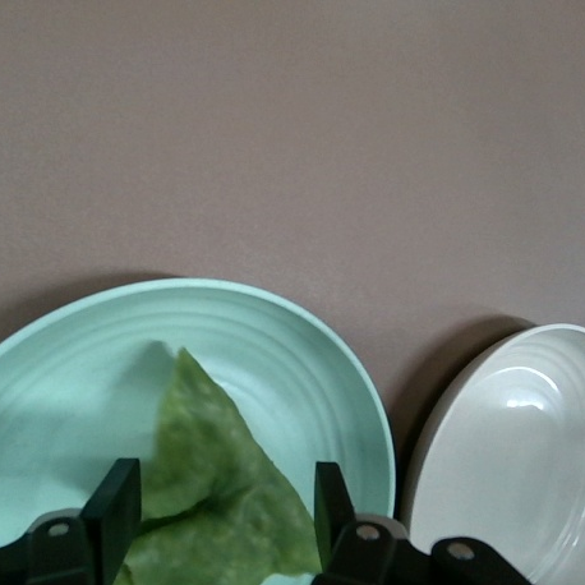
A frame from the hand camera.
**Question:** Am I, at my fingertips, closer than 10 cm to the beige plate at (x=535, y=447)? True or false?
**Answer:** false

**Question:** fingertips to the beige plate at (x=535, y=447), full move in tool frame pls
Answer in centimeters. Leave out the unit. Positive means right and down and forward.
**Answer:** 17.0, 2.6, 11.6

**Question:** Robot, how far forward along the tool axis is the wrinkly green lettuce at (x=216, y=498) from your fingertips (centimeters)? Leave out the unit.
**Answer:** 0.9

